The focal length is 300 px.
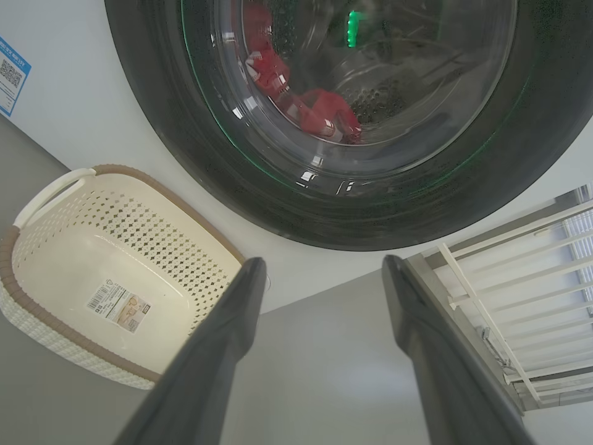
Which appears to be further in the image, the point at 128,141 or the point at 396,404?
the point at 396,404

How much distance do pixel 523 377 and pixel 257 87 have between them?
2.928 meters

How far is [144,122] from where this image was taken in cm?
43.1

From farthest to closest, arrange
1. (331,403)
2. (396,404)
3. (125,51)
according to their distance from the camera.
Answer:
(396,404) > (331,403) > (125,51)

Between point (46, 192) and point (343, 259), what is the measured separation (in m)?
0.403

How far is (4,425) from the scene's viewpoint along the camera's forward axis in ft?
1.123

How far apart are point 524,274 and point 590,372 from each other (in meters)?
1.338

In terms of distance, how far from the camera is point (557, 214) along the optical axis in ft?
4.508

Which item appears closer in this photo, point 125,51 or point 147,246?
point 125,51

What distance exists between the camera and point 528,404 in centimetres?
233.1

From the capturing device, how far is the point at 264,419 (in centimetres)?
59.5

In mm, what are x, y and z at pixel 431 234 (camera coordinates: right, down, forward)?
(182, 17, 390)

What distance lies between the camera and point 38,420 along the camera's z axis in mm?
366

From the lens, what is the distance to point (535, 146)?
0.306m

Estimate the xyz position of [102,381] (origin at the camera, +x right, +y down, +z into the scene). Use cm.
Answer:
(-27.8, 22.8, 43.4)

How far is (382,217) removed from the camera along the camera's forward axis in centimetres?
39.9

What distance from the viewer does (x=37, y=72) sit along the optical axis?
0.414 m

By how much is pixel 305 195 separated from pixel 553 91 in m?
0.295

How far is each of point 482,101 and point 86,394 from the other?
63.0 cm

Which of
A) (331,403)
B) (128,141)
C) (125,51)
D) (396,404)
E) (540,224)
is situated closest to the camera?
(125,51)

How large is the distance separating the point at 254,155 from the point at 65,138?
30.2cm

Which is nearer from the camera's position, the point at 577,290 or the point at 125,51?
the point at 125,51

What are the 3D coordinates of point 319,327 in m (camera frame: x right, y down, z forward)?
(0.070, 0.315, 0.875)
